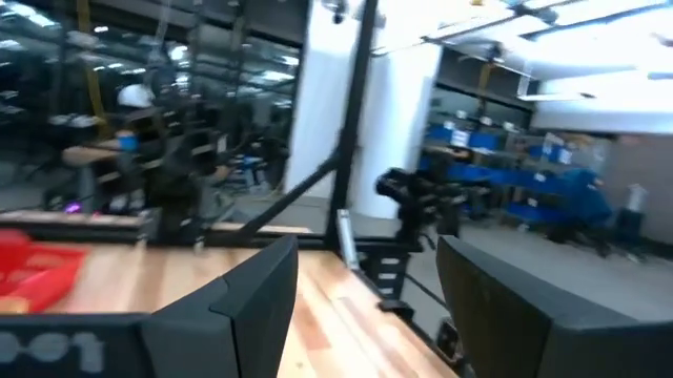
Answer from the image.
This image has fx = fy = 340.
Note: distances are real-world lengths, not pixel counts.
### Point (391, 86) is how far from point (164, 297)? Reply in plain English.
A string stretched from point (164, 297) to point (391, 86) would measure 4.21 metres.

### For this image, is point (168, 314) less than 0.12 metres away from the camera? (Y/N)
Y

### Please determine whether point (650, 140) is closer to the camera than point (46, 192). (Y/N)
N

### please estimate depth for point (556, 225)
Reply in plain English.
From the lens, point (556, 225) is about 4.87 metres away.

### What depth would a depth sensor at the camera report for point (482, 71)? Reply in plain English.
In this image, the depth of point (482, 71) is roughly 5.09 metres.

### Is point (391, 86) or is point (164, 297) the farther one from the camera? Reply in plain English.
Comparing point (391, 86) with point (164, 297), the object at greater depth is point (391, 86).

### How long would a straight line from point (556, 225) to point (168, 314) be? Reply in plain English.
Measured point to point, point (556, 225) and point (168, 314) are 5.77 metres apart.

### Roughly how far is point (482, 71) from point (650, 140) in the actual scene? Reply in plain English.
As the crow flies, point (482, 71) to point (650, 140) is 2.30 metres.

